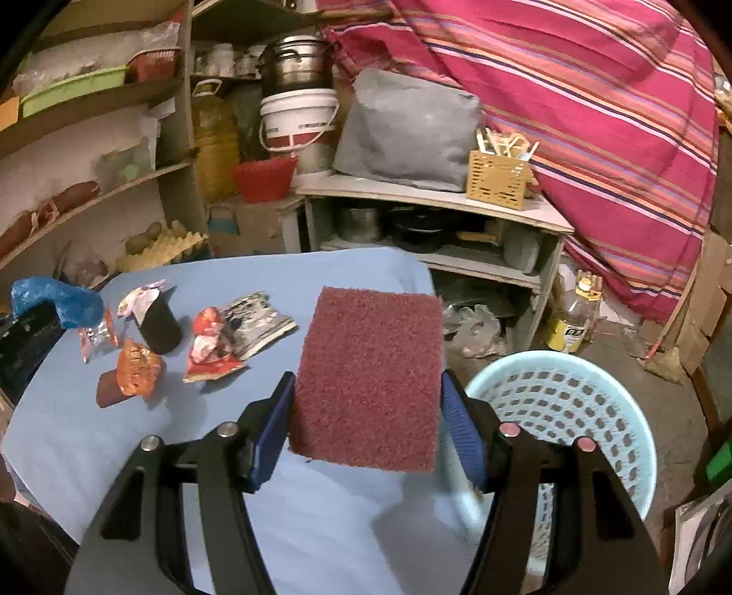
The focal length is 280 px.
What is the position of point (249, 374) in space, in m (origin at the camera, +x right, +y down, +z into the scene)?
(-0.133, 0.083, 0.290)

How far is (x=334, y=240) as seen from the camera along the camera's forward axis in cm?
92.6

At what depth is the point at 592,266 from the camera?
0.898m

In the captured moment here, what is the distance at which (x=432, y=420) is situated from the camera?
0.328ft

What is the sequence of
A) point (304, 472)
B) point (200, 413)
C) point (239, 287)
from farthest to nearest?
point (239, 287) → point (200, 413) → point (304, 472)

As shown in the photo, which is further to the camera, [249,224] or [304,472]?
[249,224]

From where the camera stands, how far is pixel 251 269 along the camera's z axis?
0.483 meters

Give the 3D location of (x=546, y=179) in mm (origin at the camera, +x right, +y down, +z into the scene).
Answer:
(636, -428, 781)

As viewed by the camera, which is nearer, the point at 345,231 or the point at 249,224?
the point at 249,224

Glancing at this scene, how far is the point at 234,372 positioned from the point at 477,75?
3.539 feet

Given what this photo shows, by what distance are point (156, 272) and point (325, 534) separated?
0.607 metres

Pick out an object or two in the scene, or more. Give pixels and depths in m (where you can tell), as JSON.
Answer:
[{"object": "black cup", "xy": [158, 327], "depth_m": 0.292}, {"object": "pale blue perforated basket", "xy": [571, 412], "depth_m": 0.275}, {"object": "red wrapper", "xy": [212, 347], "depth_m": 0.276}, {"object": "orange wrapper", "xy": [137, 368], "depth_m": 0.253}, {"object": "black-and-white wrapper", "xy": [258, 320], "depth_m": 0.340}, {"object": "striped pink cloth", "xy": [594, 114]}]

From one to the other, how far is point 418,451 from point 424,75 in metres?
1.080

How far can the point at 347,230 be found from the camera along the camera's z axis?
0.909 meters

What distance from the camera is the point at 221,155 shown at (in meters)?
0.837

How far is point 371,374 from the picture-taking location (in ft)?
0.371

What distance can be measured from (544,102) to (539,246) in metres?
0.539

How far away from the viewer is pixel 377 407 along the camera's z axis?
0.105 metres
